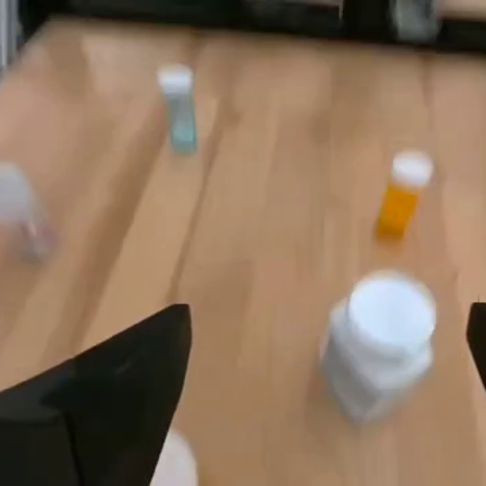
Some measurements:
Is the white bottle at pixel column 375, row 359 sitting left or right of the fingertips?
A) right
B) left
A
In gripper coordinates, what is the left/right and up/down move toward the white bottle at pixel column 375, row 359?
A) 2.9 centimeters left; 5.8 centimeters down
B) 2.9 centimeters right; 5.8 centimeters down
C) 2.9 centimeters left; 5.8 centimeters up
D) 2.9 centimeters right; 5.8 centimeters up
B
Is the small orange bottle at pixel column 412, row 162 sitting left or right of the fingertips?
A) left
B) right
B
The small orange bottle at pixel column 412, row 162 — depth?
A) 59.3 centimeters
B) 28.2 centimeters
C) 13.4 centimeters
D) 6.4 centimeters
B
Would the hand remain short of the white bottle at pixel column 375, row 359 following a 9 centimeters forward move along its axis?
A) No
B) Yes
A
